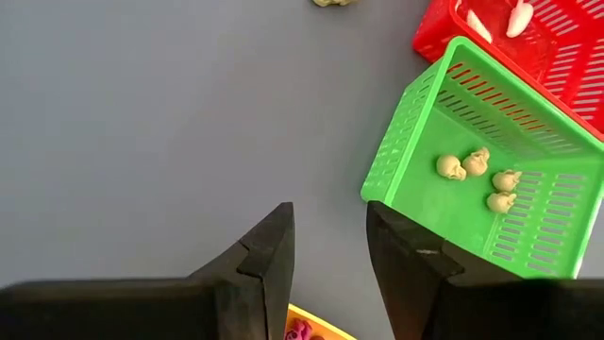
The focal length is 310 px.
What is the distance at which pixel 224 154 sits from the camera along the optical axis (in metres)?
0.187

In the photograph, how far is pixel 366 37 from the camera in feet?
0.704

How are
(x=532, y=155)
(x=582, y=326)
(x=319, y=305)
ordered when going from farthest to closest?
(x=532, y=155), (x=319, y=305), (x=582, y=326)

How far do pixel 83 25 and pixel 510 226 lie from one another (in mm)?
316

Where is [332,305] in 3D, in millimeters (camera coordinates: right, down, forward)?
(23, 91, 208)

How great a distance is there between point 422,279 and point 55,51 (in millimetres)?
202

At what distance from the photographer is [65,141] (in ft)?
0.533

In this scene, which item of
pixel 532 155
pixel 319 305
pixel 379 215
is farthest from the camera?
pixel 532 155

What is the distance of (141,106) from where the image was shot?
0.568 ft

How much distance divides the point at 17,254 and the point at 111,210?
48mm

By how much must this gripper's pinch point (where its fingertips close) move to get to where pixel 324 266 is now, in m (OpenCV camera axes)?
(0.006, 0.045, 0.097)

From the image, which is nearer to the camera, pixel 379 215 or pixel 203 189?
pixel 379 215

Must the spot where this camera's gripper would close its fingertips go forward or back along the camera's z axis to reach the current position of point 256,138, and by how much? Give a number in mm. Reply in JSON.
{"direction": "forward", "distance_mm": 83}

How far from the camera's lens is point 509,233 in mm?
237

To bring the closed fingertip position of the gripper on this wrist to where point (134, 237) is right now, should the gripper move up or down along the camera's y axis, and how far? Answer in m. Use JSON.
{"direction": "down", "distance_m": 0.019}

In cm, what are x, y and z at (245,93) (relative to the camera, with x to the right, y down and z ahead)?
(-3.3, -4.8, 19.0)

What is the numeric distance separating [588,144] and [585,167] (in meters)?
0.020

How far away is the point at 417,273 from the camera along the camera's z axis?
0.229ft

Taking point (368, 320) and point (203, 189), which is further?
point (368, 320)

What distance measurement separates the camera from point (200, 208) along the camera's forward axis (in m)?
0.183

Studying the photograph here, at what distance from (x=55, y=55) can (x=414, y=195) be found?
0.774 feet

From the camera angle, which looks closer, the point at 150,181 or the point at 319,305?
the point at 150,181

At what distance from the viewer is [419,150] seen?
226 mm

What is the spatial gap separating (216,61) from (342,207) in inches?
4.83

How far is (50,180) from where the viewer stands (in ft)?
0.526

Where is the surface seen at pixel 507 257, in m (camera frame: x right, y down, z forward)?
(0.157, 0.065, 0.230)

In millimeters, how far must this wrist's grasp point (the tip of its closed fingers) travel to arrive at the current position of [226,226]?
96
